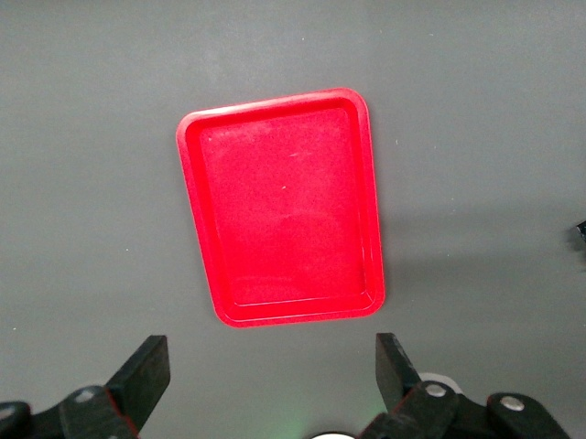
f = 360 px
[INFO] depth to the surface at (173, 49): 489 millimetres
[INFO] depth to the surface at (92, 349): 631 millimetres
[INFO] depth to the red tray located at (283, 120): 501 millimetres
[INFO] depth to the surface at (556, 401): 586 millimetres
